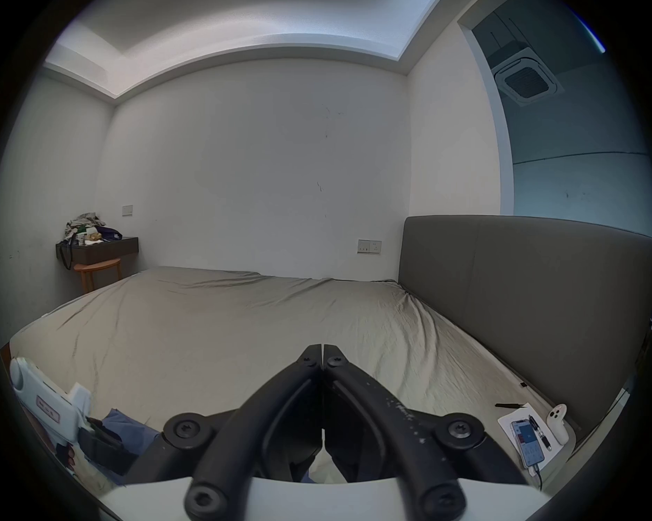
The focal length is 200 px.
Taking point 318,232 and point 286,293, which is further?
point 318,232

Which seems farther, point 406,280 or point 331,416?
point 406,280

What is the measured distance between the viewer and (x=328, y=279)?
54.26 inches

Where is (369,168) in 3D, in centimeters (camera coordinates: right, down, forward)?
(31.3, -66.4, 129.4)

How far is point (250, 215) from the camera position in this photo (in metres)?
1.297

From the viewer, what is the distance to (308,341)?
63.4 cm

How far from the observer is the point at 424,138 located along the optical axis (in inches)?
43.06

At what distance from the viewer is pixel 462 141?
2.406ft

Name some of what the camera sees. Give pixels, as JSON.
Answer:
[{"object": "grey headboard", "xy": [517, 300]}, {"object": "cluttered side table", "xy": [96, 251]}]

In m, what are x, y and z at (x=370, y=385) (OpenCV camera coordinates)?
(0.018, 0.050, 0.067)

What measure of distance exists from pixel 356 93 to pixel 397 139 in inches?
19.65

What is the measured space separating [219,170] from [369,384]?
1.569m

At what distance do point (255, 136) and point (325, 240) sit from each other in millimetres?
926

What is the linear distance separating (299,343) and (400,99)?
1.846 m

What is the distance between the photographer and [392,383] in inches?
17.53

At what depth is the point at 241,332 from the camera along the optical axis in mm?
636

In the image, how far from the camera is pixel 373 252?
1.408 metres

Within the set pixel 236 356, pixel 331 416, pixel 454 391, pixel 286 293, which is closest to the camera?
pixel 331 416
